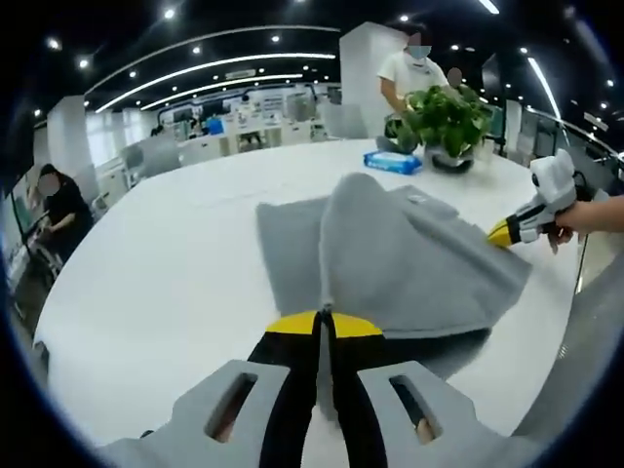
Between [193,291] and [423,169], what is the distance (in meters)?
0.684

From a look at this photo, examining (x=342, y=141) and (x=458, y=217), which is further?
(x=342, y=141)

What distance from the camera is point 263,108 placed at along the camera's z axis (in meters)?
4.950

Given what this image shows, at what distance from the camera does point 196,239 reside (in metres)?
0.305

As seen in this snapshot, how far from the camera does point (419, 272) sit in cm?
21.2

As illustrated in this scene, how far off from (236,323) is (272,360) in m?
0.137

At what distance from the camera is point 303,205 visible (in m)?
0.379

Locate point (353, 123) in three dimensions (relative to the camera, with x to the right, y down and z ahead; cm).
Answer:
(37.8, -117.2, 214.4)

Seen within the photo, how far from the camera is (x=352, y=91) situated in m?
3.155

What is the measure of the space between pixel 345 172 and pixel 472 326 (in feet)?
1.621

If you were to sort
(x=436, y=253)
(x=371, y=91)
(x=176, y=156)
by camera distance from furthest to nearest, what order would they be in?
1. (x=371, y=91)
2. (x=176, y=156)
3. (x=436, y=253)

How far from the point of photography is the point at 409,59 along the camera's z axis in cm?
114.5

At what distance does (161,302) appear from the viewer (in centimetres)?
18.7

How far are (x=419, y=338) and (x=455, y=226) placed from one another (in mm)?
230

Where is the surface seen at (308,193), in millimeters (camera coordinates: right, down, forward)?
(-25, -70, 441)

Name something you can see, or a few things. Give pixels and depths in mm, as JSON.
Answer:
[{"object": "person", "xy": [414, 68], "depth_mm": 1176}, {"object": "grey towel", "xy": [409, 253], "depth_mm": 233}, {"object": "potted plant", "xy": [447, 122], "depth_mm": 479}, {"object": "white round table", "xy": [166, 272], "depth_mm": 234}, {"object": "blue packet", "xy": [393, 162], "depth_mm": 560}]

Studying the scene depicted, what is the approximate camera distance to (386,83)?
1.261m

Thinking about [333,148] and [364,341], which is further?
[333,148]
